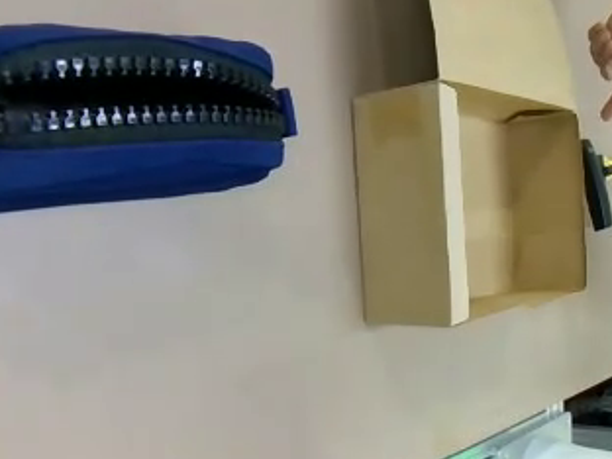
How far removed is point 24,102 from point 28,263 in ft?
0.391

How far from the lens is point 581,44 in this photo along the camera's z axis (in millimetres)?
873

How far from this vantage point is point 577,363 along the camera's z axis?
83.2cm

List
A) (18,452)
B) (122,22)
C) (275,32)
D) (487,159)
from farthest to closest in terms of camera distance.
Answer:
1. (487,159)
2. (275,32)
3. (122,22)
4. (18,452)

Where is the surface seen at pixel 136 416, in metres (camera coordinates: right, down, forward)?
(-0.106, 0.113, 0.419)

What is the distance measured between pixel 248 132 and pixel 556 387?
577mm

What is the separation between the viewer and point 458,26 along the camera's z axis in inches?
20.70

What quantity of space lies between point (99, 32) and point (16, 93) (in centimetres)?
5.2

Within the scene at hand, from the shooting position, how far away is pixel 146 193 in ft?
1.348

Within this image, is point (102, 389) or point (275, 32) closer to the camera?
point (102, 389)

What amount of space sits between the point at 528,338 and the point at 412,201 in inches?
12.03

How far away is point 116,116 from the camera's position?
1.017 feet

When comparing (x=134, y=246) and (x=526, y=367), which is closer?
(x=134, y=246)

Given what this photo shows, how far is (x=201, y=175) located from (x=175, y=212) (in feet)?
0.233

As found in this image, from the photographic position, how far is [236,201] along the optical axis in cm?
48.3

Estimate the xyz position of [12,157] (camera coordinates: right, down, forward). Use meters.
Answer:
(-0.125, -0.032, 0.285)

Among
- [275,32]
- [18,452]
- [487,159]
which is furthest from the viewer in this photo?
[487,159]

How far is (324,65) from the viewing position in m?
0.544

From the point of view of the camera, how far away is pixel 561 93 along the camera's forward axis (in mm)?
642

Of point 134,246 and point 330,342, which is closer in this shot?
point 134,246

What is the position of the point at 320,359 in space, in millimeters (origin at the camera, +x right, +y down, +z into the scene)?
(10, 98, 530)

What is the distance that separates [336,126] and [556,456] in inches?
26.63

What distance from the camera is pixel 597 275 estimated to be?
874 mm
